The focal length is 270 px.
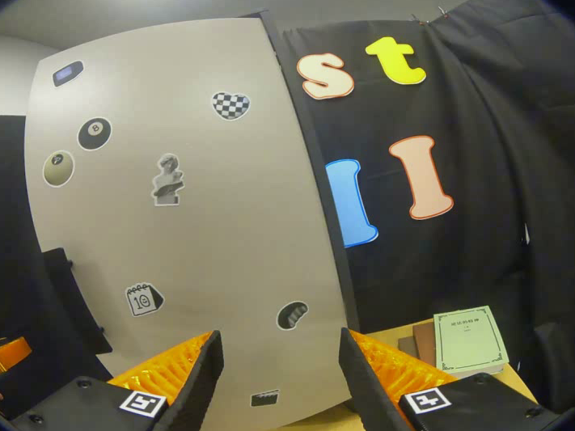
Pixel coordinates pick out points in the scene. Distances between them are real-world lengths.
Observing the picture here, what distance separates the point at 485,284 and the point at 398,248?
1.294ft

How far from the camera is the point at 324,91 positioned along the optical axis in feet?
2.442

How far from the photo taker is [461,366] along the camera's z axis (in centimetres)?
35.1

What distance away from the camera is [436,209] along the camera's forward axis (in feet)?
2.415

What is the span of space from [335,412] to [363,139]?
84.0 centimetres

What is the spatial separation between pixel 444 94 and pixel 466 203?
18.14 inches

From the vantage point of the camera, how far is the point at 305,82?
29.15 inches

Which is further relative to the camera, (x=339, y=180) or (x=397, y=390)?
(x=339, y=180)

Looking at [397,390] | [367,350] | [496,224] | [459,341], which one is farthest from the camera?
[496,224]

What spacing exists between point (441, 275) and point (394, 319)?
0.234 metres

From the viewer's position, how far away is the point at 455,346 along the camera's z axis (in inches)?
16.43

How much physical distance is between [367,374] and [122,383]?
0.340 ft

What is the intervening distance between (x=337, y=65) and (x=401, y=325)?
3.465 feet

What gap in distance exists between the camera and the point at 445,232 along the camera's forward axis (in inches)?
28.86

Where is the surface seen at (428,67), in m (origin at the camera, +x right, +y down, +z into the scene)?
(0.549, -0.656, 0.728)

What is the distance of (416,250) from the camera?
0.747m

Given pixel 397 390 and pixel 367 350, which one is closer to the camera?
pixel 397 390

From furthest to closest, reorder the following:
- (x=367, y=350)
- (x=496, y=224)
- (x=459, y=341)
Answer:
(x=496, y=224), (x=459, y=341), (x=367, y=350)

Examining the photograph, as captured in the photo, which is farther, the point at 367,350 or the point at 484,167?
the point at 484,167

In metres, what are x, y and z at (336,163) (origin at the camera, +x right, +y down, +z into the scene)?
(0.143, -0.173, 0.731)

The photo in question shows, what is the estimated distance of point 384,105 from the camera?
74.8 centimetres

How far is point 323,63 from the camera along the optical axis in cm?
74.4

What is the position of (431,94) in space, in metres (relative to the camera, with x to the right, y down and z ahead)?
(0.526, -0.506, 0.732)
